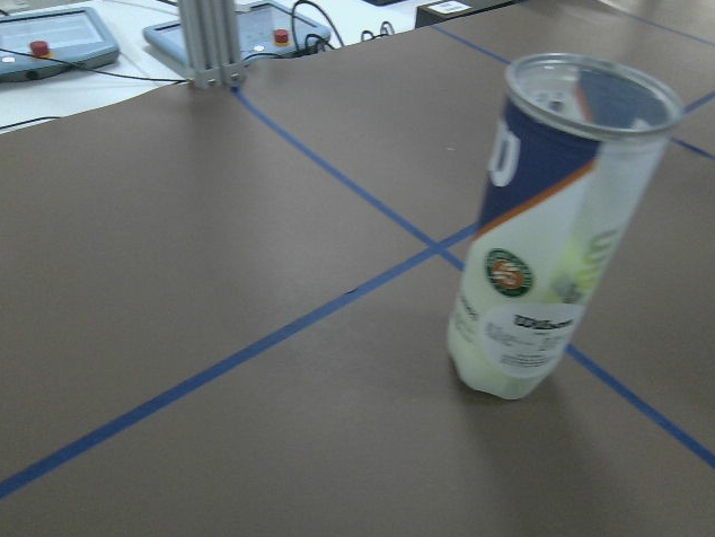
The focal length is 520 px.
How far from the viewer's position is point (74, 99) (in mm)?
817

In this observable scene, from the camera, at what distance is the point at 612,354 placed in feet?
1.311

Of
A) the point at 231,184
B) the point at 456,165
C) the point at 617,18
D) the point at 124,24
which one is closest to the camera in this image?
the point at 231,184

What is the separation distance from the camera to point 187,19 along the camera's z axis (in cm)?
59.2

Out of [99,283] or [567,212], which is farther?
[99,283]

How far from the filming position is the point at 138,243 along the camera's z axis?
45.3cm

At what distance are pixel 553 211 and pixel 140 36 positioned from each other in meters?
1.000

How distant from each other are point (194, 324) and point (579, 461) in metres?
0.284

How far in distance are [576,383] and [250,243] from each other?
28.7 centimetres

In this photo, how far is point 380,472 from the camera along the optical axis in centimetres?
32.3

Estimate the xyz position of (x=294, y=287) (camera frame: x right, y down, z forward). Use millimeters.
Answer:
(-51, 15, 429)

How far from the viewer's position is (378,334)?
39.9 centimetres

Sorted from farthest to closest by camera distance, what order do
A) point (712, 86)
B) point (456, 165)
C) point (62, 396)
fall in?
point (712, 86) → point (456, 165) → point (62, 396)

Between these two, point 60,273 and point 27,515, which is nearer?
point 27,515

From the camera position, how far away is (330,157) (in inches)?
22.31

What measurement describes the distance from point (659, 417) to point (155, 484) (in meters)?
0.335

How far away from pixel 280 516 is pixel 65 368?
18.3cm

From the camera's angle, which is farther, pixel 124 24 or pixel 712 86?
pixel 124 24

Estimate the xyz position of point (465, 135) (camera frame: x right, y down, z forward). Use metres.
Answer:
(0.127, -0.157, 0.619)

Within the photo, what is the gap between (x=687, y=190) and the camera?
0.569 metres

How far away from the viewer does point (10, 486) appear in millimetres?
302

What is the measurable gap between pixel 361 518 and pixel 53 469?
7.31 inches

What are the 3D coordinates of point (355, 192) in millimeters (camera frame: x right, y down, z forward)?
(-2, -76, 525)
